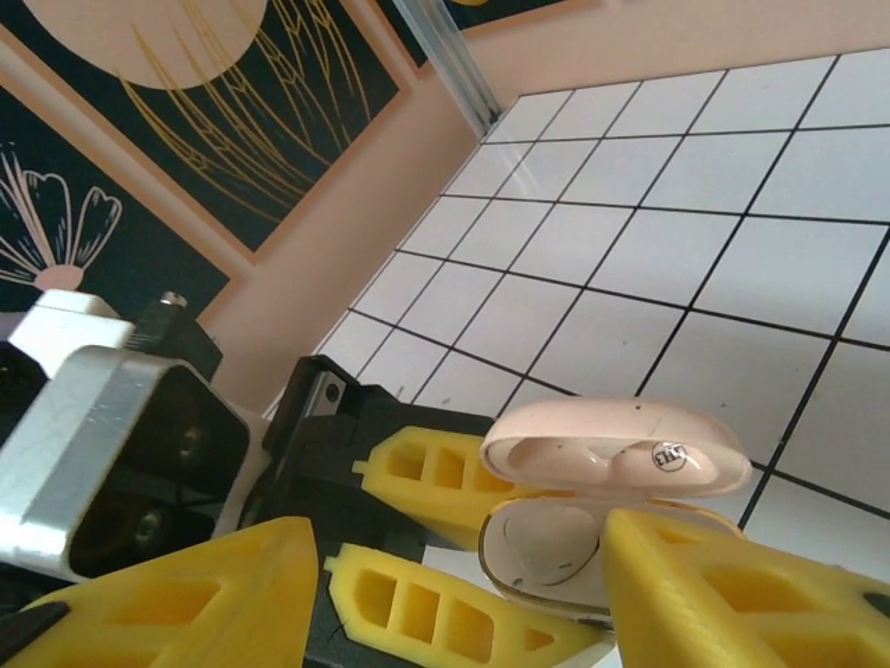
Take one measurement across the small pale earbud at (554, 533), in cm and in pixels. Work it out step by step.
Physical span ≈ 1.4 cm
Opposite edges: (546, 507), (569, 577)
Apparent span = √((569 - 546)² + (577 - 507)²) = 74 px
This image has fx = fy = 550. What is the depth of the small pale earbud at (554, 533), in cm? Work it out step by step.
Distance = focal length × physical span / apparent span = 550 × 1.4 / 74 = 10.4 cm
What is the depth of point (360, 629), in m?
0.122
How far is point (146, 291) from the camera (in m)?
0.623
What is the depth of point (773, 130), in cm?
48.3
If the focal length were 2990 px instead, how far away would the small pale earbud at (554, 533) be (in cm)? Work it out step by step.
Distance = focal length × physical span / apparent span = 2990 × 1.4 / 74 = 56.6 cm
